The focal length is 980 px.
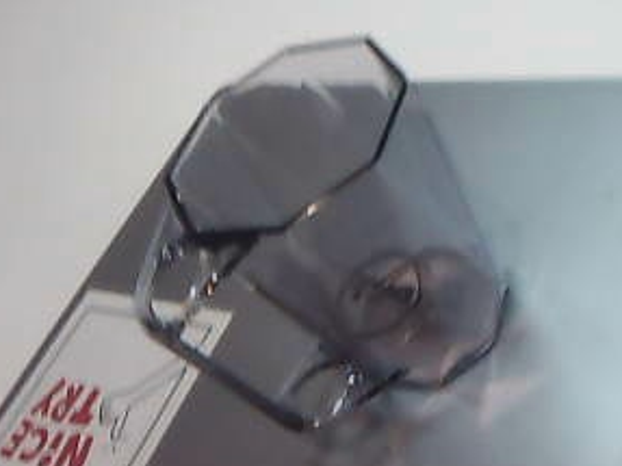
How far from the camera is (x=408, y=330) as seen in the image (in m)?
0.357

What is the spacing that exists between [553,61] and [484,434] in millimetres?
198

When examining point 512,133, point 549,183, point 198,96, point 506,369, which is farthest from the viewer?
point 198,96

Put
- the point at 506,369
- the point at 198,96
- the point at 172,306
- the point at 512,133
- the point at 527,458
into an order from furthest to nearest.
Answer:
the point at 198,96, the point at 172,306, the point at 512,133, the point at 506,369, the point at 527,458

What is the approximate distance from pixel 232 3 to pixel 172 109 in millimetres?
91

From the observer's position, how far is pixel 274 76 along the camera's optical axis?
322mm

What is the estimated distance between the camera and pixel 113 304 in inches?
18.00

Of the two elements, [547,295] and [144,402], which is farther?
[144,402]

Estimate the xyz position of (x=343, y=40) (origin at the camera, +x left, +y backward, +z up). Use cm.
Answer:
(-1.7, -54.1, 10.6)

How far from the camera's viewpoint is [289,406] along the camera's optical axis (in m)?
0.368

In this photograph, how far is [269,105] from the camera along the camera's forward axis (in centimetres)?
32.5

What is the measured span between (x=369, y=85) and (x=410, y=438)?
4.66 inches

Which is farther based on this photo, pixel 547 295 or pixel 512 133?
pixel 512 133

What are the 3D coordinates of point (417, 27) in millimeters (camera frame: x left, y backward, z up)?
(-55, -513, 109)

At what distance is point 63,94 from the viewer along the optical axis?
2.151ft

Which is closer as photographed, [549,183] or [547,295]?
[547,295]

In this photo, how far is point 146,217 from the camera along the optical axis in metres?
0.488

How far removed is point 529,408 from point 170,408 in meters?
0.149

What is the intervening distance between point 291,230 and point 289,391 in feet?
0.377

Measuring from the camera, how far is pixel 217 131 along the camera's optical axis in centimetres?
32.6

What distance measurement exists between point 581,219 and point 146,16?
1.330 ft

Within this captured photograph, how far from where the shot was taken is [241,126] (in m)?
0.328

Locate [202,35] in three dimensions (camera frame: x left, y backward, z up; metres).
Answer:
(0.066, -0.618, 0.122)
